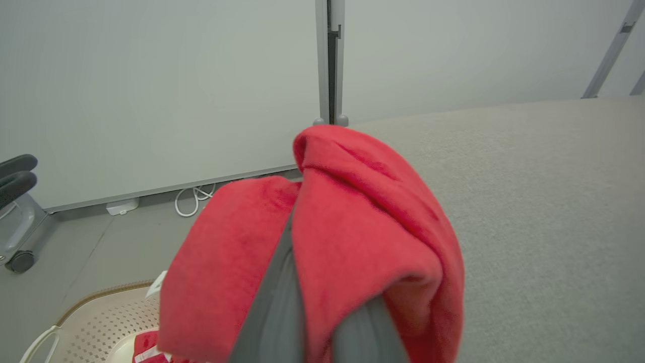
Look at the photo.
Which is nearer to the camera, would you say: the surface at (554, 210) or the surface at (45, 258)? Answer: the surface at (554, 210)
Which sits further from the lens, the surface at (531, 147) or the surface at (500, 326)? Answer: the surface at (531, 147)
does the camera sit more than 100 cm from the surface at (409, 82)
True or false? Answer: false
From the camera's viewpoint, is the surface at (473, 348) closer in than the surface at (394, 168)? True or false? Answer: false
